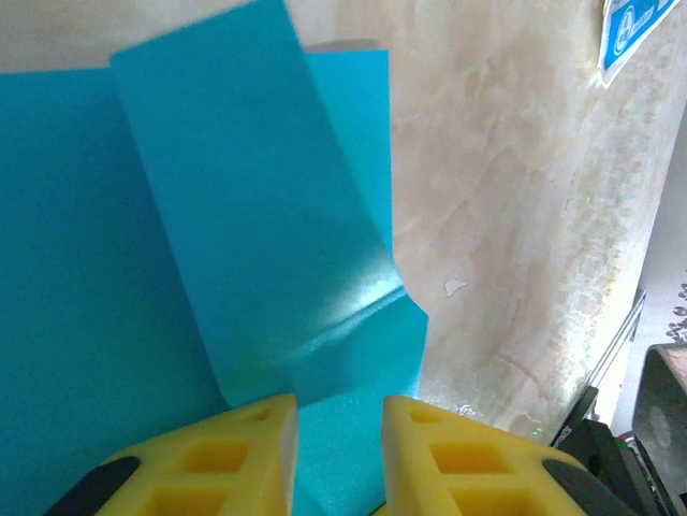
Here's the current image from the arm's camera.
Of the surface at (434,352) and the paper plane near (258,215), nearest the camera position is the paper plane near (258,215).
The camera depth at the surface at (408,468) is 6.5 cm.
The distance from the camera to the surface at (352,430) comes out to 11.3 cm.
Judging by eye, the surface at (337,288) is 9.6 cm from the camera.
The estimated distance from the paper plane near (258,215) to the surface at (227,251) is 0.9 cm.
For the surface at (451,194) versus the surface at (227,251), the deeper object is the surface at (451,194).
